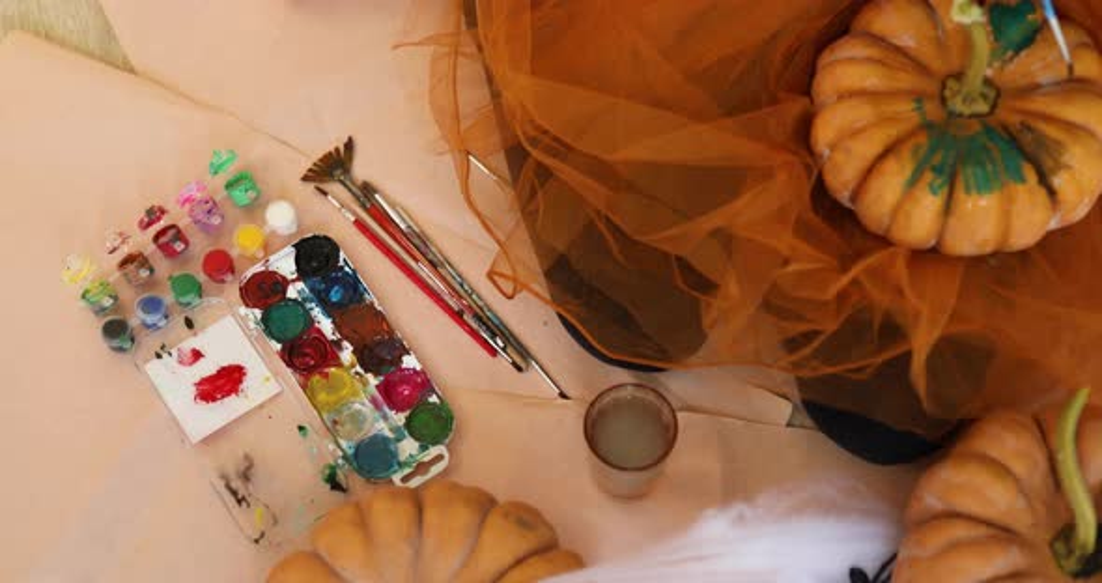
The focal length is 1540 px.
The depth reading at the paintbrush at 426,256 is 1.10 metres.
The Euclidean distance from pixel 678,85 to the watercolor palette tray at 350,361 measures 0.30 metres.
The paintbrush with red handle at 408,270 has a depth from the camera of 1.10 metres.
